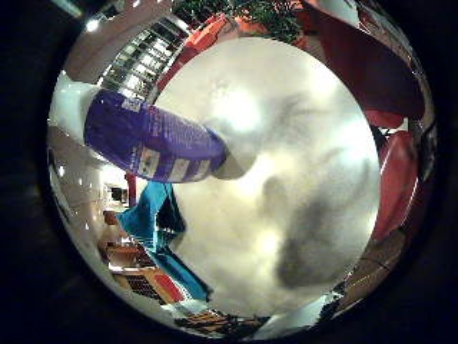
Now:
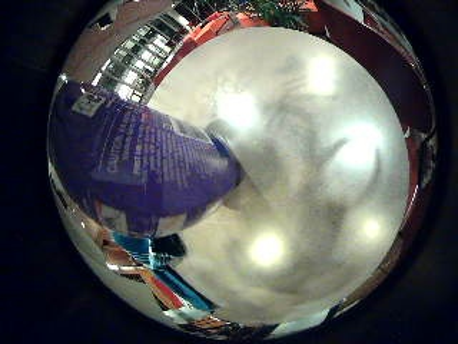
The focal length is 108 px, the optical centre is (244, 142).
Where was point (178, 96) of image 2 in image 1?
[181, 101]
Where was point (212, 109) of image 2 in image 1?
[210, 113]
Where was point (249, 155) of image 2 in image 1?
[236, 146]
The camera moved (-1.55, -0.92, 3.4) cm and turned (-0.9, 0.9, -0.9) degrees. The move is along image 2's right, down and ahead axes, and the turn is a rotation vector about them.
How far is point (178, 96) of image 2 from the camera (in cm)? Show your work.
Match in image 1: (181, 101)
Lens distortion: too large to triangulate
Depth ≈ 21.0 cm
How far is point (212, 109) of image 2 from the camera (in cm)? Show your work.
Match in image 1: (210, 113)
Lens distortion: small
Without the rotation = (210, 113) rotated by (0.9, -0.9, 0.9) degrees = (208, 110)
Shift in x = 208 − 212 = -4 px, too small to triangulate
Depth ≈ 13.3 cm
